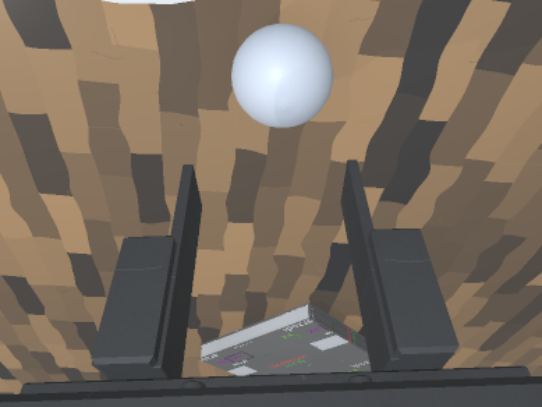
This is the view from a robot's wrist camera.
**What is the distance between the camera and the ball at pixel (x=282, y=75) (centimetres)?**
14.9

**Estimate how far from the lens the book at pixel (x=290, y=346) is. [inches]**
15.6

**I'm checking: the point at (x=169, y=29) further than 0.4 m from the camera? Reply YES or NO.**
NO.

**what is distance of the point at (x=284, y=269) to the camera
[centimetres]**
32.4

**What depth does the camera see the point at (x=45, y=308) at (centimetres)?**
37.0

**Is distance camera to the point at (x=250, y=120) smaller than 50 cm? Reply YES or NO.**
YES.

